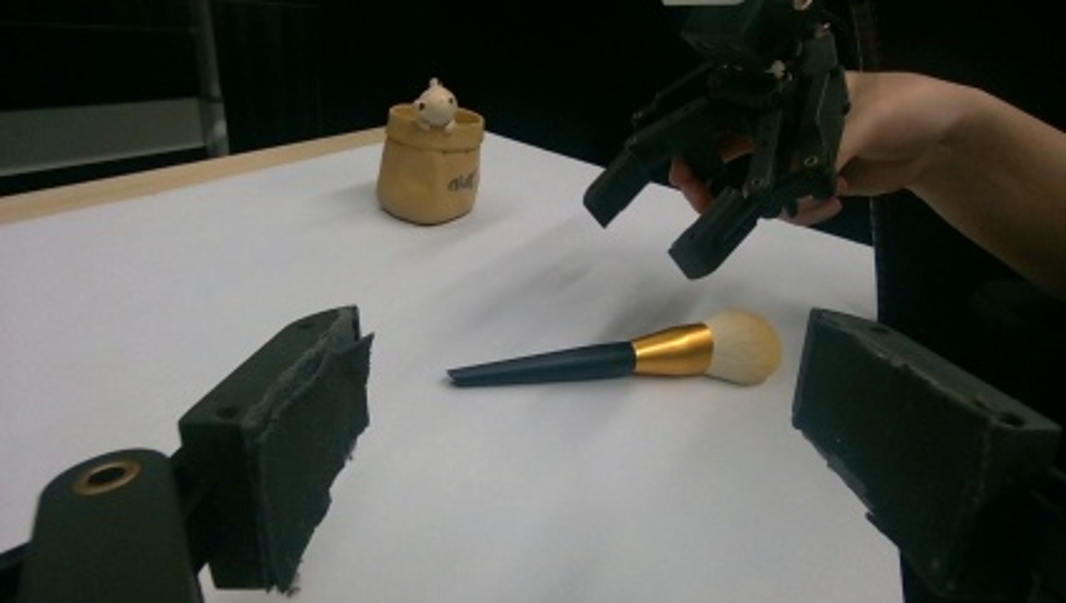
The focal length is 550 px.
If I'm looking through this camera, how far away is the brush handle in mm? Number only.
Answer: 289
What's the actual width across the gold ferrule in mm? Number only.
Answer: 26
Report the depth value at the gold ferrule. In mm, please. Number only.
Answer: 298
